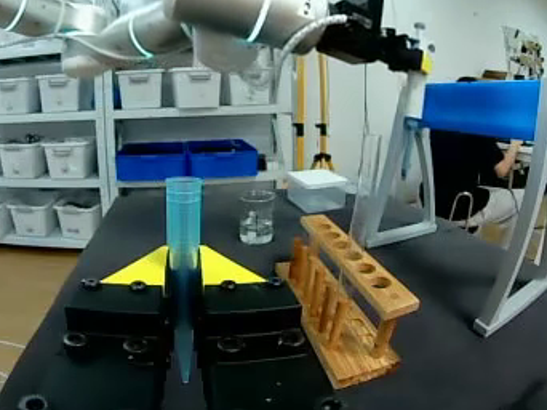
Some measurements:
Of the rack near (355, 306) and the spot at (32, 284), the one nearer the lens is the rack near (355, 306).
From the viewpoint of this photo, the spot at (459, 196) is 4.9 feet away.
The distance of the rack near (355, 306) from the spot at (223, 128) is about 7.4 feet.
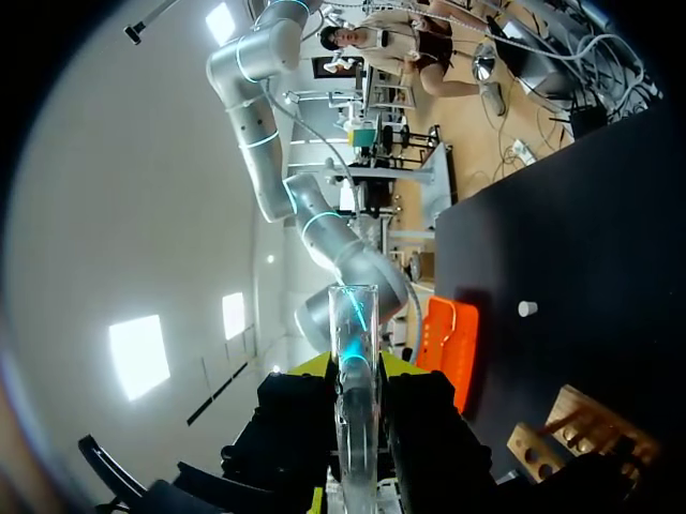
Of the spot at (337, 126) and the white stopper near (525, 308), the one nearer the lens is the white stopper near (525, 308).
From the viewpoint of this photo, the orange tray near (445, 343) is 1.3 feet away.
The distance of the white stopper near (525, 308) from the spot at (316, 112) is about 22.3 feet.
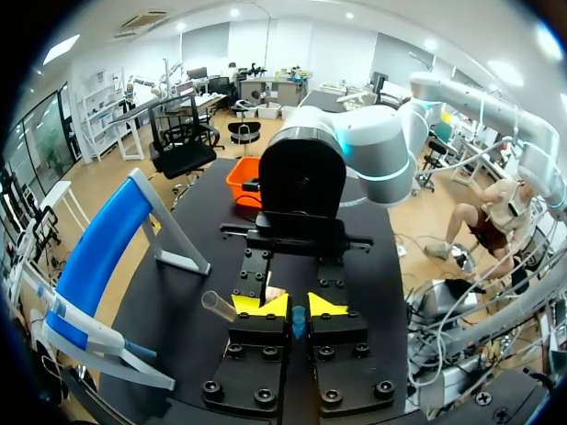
Of the spot at (205, 72) and the spot at (240, 93), the one nearer the lens is the spot at (240, 93).
From the viewpoint of this photo, the spot at (188, 282) is 1.3 feet away.
The distance of the spot at (159, 149) from the spot at (290, 264) is about 4.9 feet.
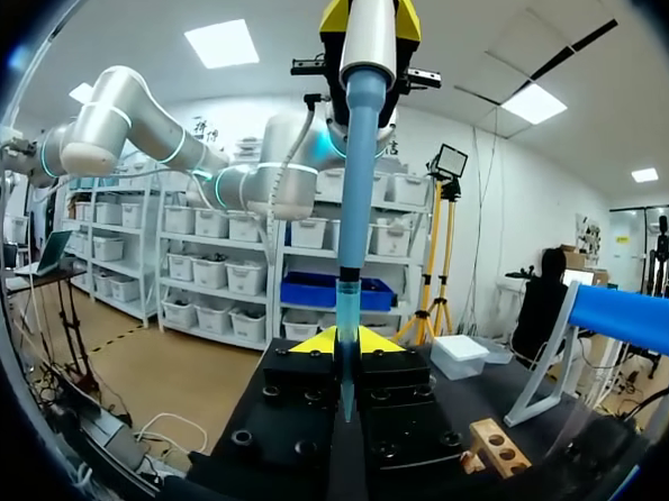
Of the spot at (394, 289) and the spot at (332, 229), the one nearer the lens is the spot at (332, 229).
From the viewpoint of this photo, the spot at (165, 252) is 7.0 feet away.
The distance of the spot at (332, 229) from the spot at (394, 289) is about 3.1 feet.
